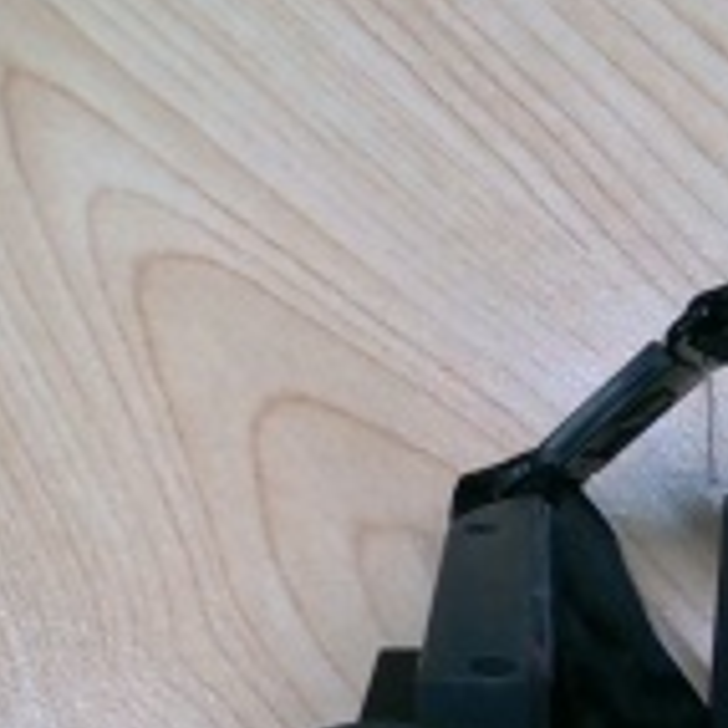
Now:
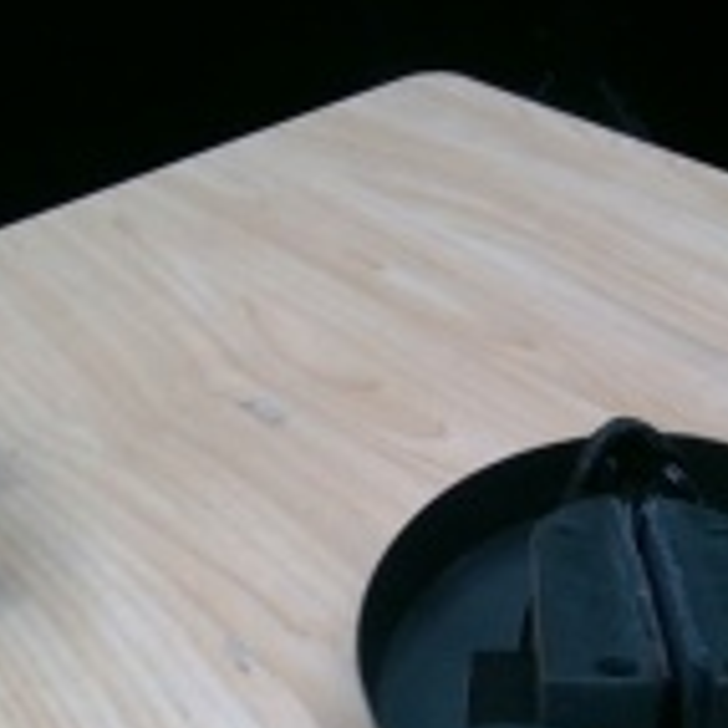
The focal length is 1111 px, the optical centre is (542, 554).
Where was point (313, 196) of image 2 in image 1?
out of view
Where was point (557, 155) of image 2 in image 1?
out of view
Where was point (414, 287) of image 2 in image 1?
out of view
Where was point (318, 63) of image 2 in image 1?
out of view
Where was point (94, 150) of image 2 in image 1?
out of view
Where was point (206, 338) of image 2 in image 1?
out of view
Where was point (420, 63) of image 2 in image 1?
out of view
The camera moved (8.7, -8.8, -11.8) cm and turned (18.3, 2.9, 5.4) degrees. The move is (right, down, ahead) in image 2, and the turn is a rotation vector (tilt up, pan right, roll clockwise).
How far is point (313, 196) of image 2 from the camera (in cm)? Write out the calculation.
Match in image 1: out of view, so can't triangulate
Depth ≈ 55.6 cm
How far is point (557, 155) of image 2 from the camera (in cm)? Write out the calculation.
Match in image 1: out of view, so can't triangulate
Depth ≈ 57.9 cm
